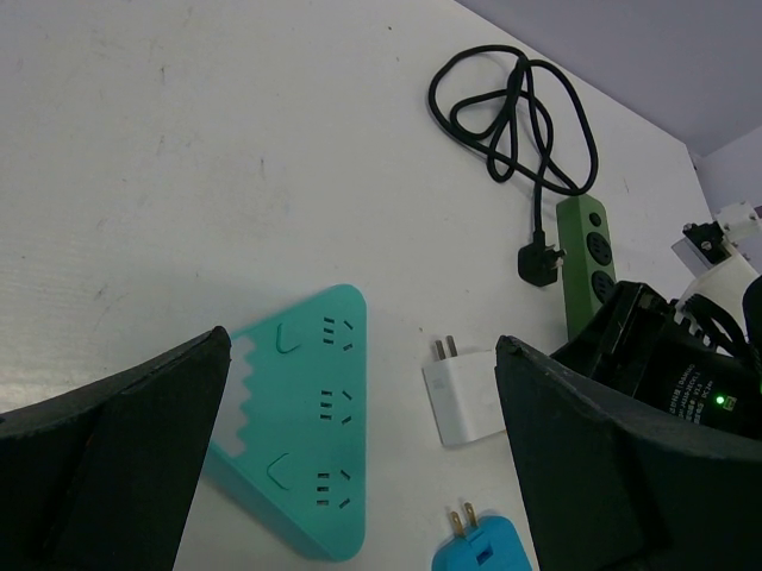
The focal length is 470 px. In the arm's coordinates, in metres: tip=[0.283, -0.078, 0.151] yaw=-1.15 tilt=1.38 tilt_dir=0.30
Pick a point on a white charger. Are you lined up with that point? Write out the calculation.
White charger: at (461, 383)
Going straight down, the gripper lands at: (261, 401)
Gap right in the picture ≈ 0.135 m
Gap up in the picture ≈ 0.033 m
Picture right, in the arm's axes = (cos(yaw), sin(yaw)) = (cos(-1.15), sin(-1.15)) = (0.408, -0.913)
Picture up, in the arm's axes = (-sin(yaw), cos(yaw)) = (0.913, 0.408)
Move = gap right × picture right + gap up × picture up = 0.135 × (0.408, -0.913) + 0.033 × (0.913, 0.408) = (0.085, -0.110) m
New position = tip + move = (0.283, -0.078) + (0.085, -0.110) = (0.368, -0.188) m
Length of the move = √(0.085² + (-0.110)²) = 0.139 m
Lined up (within 0.02 m)? 0.139 ≥ 0.02, so no
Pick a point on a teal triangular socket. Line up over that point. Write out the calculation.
Teal triangular socket: at (287, 449)
Going straight down, the gripper lands at: (261, 401)
Gap right in the picture ≈ 0.017 m
Gap up in the picture ≈ -0.021 m
Picture right, in the arm's axes = (cos(yaw), sin(yaw)) = (cos(-1.15), sin(-1.15)) = (0.408, -0.913)
Picture up, in the arm's axes = (-sin(yaw), cos(yaw)) = (0.913, 0.408)
Move = gap right × picture right + gap up × picture up = 0.017 × (0.408, -0.913) + (-0.021) × (0.913, 0.408) = (-0.012, -0.024) m
New position = tip + move = (0.283, -0.078) + (-0.012, -0.024) = (0.271, -0.102) m
Length of the move = √((-0.012)² + (-0.024)²) = 0.027 m
Lined up before the move (within 0.02 m)? 0.027 ≥ 0.02, so no
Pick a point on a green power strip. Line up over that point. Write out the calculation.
Green power strip: at (588, 276)
Going straight down, the gripper lands at: (261, 401)
Gap right in the picture ≈ 0.300 m
Gap up in the picture ≈ 0.159 m
Picture right, in the arm's axes = (cos(yaw), sin(yaw)) = (cos(-1.15), sin(-1.15)) = (0.408, -0.913)
Picture up, in the arm's axes = (-sin(yaw), cos(yaw)) = (0.913, 0.408)
Move = gap right × picture right + gap up × picture up = 0.300 × (0.408, -0.913) + 0.159 × (0.913, 0.408) = (0.268, -0.209) m
New position = tip + move = (0.283, -0.078) + (0.268, -0.209) = (0.551, -0.287) m
Length of the move = √(0.268² + (-0.209)²) = 0.340 m
Lined up before the move (within 0.02 m)? 0.340 ≥ 0.02, so no
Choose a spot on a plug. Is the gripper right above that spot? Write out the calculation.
Plug: at (541, 262)
Going straight down, the gripper lands at: (261, 401)
Gap right in the picture ≈ 0.243 m
Gap up in the picture ≈ 0.162 m
Picture right, in the arm's axes = (cos(yaw), sin(yaw)) = (cos(-1.15), sin(-1.15)) = (0.408, -0.913)
Picture up, in the arm's axes = (-sin(yaw), cos(yaw)) = (0.913, 0.408)
Move = gap right × picture right + gap up × picture up = 0.243 × (0.408, -0.913) + 0.162 × (0.913, 0.408) = (0.247, -0.156) m
New position = tip + move = (0.283, -0.078) + (0.247, -0.156) = (0.530, -0.234) m
Length of the move = √(0.247² + (-0.156)²) = 0.292 m
Lined up (within 0.02 m)? 0.292 ≥ 0.02, so no
